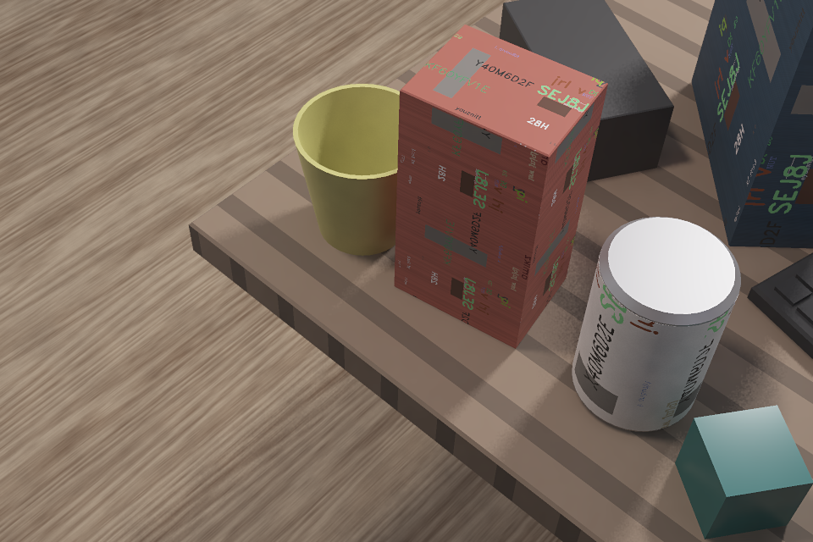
Is the camera more than 40 centimeters away from the cube seen at (742, 472)? Write 1 for yes and 0 for no.
Answer: 1
I want to know how far the cup seen at (354, 147) is from the camera.
Answer: The camera is 72.9 centimeters from the cup seen at (354, 147).
Does the box seen at (491, 180) lie farther from the camera than the spot at pixel (661, 133)? Write 1 for yes and 0 for no.
Answer: 0
what is distance of the spot at pixel (80, 340) to the camera
Answer: About 142.0 centimeters.
Which is farther from the spot the photo was taken from, the spot at pixel (654, 206) or the can seen at (653, 322)?
Answer: Probably the spot at pixel (654, 206).
